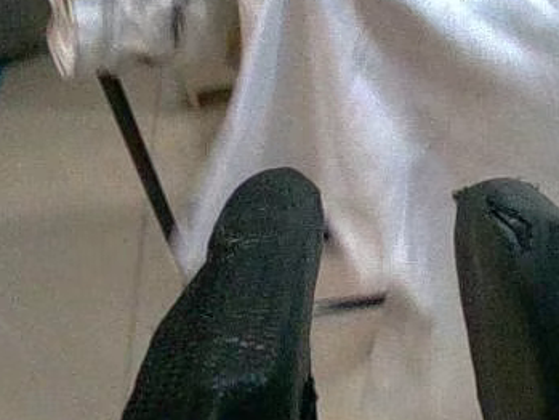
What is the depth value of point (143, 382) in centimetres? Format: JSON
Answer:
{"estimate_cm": 6.5}
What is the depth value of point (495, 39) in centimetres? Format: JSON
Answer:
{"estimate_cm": 20.4}
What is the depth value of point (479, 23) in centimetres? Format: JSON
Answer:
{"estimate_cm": 20.3}
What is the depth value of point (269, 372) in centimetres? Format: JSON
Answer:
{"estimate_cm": 6.1}
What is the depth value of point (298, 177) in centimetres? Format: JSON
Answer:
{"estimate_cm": 9.6}
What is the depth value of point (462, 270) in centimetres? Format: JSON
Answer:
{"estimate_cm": 9.5}
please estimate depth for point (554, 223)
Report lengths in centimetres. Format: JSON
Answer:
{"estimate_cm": 7.6}
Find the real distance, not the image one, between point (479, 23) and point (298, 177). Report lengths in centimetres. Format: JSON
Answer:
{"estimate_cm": 13.6}
